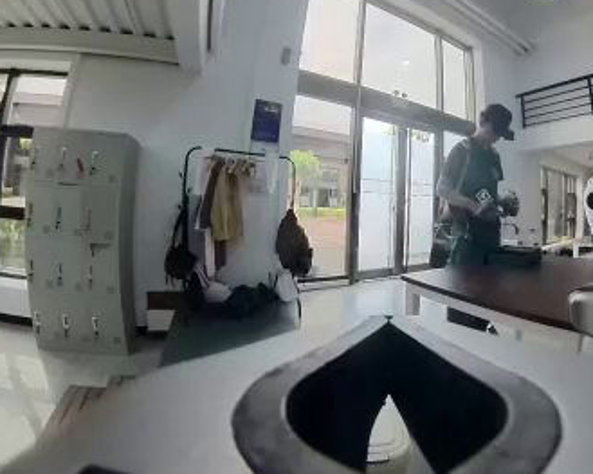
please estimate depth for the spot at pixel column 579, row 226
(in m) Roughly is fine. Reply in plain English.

Relative to the camera, the spot at pixel column 579, row 226 sits at a depth of 5.14m.

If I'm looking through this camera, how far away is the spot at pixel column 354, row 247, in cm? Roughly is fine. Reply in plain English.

The distance from the camera to the spot at pixel column 354, row 247 is 367cm.

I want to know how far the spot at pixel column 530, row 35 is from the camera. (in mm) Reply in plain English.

In this image, the depth of the spot at pixel column 530, row 35 is roughly 3326mm.

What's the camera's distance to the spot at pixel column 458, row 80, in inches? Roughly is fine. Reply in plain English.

The camera sees the spot at pixel column 458, row 80 at a depth of 153in.

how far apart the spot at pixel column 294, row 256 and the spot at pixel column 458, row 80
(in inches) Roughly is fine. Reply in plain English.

A string stretched from the spot at pixel column 294, row 256 to the spot at pixel column 458, row 80 would measure 175in.

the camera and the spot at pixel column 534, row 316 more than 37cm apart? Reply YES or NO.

YES.

